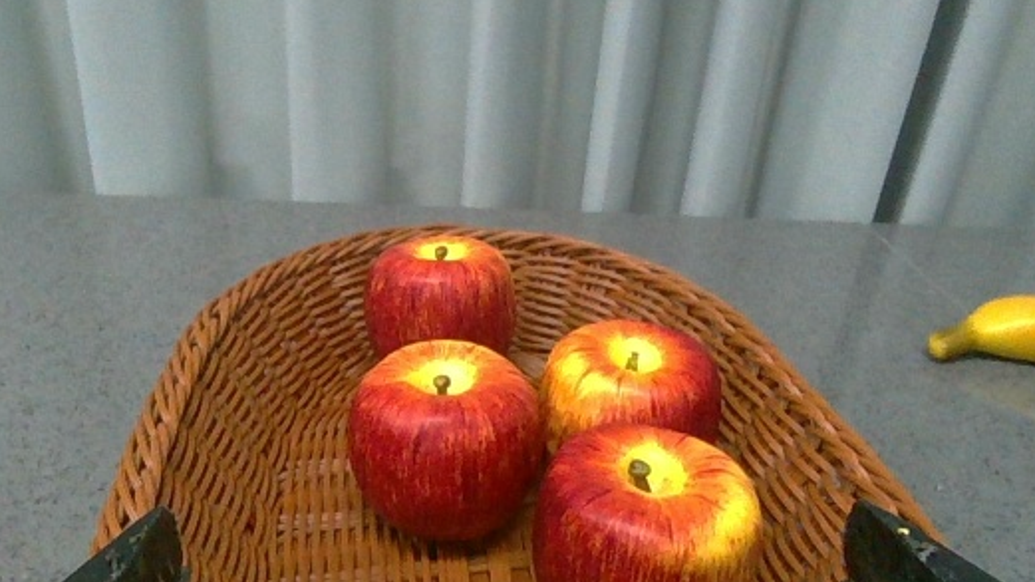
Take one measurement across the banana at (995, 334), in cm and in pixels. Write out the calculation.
Real span ≈ 3.4 cm
Endpoints: (994, 356), (998, 298)
Span in the image = √((998 − 994)² + (356 − 298)²) = 58 px
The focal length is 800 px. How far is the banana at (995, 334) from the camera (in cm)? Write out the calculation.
Distance = focal length × real span / span in the image = 800 × 3.4 / 58 = 46.9 cm
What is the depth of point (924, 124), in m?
0.627
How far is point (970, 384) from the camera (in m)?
0.428
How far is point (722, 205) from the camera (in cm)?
65.4
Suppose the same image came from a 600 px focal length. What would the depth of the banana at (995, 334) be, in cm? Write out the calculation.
Distance = focal length × real span / span in the image = 600 × 3.4 / 58 = 35.2 cm
